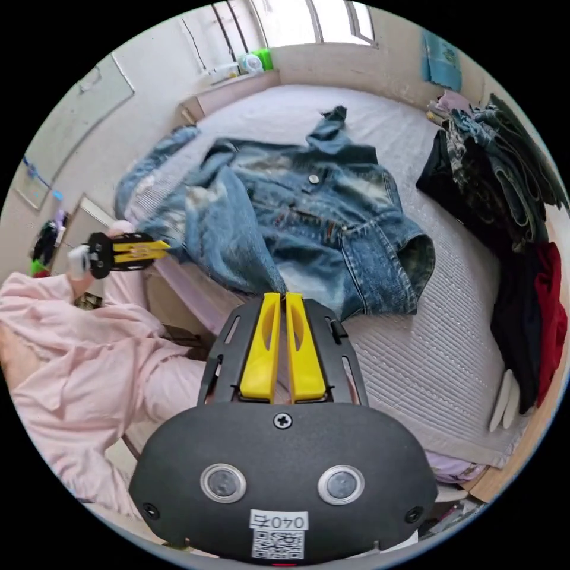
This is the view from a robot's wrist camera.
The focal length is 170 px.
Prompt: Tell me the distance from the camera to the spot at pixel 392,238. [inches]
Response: Its depth is about 10.5 inches.

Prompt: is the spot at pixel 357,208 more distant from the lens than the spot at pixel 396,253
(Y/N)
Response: Y

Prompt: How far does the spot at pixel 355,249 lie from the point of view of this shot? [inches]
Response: The depth is 10.5 inches.

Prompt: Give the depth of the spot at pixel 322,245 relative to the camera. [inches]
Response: It's 11.2 inches away.

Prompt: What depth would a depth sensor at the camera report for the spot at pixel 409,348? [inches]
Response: That's 9.2 inches.

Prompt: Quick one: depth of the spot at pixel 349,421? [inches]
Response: The spot at pixel 349,421 sits about 1.7 inches away.

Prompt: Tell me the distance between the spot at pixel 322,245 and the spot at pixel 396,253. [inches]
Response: Approximately 5.6 inches.

